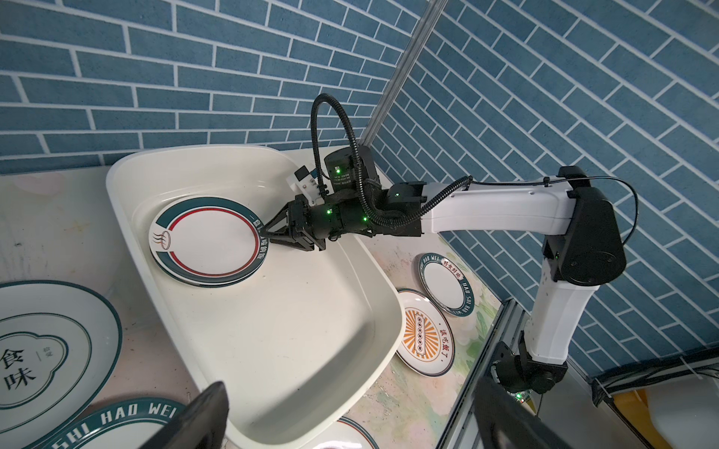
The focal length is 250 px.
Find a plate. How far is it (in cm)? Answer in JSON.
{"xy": [61, 332], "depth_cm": 30.2}
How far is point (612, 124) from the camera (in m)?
0.567
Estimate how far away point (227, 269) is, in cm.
41.7
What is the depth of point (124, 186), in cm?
38.2
